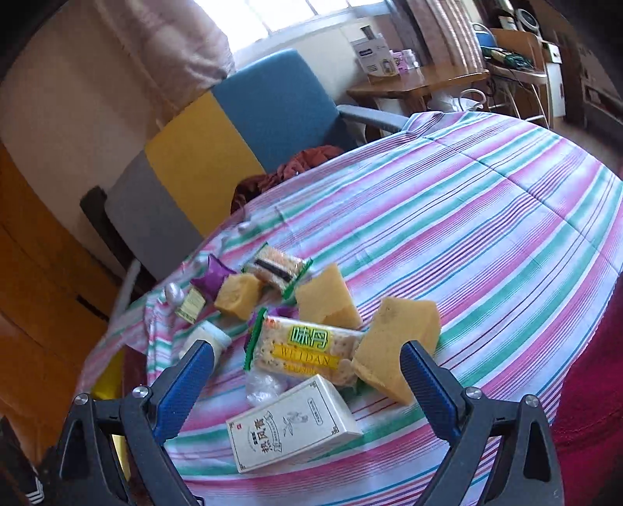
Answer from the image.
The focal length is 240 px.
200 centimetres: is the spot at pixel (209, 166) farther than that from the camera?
No.
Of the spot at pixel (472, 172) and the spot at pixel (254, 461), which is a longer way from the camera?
The spot at pixel (472, 172).
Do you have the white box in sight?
Yes.
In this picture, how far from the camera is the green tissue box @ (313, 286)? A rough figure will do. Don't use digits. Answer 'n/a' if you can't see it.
n/a
